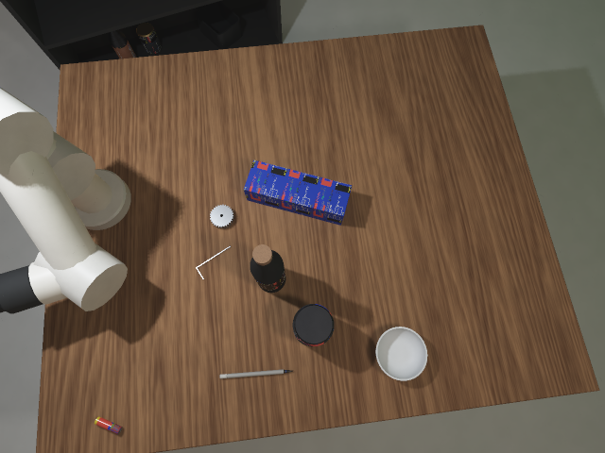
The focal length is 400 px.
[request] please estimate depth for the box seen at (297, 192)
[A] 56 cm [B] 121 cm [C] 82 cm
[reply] [C]
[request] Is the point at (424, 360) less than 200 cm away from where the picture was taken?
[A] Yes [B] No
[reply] [A]
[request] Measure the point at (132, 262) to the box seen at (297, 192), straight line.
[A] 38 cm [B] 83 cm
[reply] [A]
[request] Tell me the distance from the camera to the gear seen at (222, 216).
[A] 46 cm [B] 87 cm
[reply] [B]
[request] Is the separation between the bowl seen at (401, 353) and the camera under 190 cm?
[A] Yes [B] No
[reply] [A]
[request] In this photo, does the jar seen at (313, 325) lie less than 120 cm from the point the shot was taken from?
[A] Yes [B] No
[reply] [A]
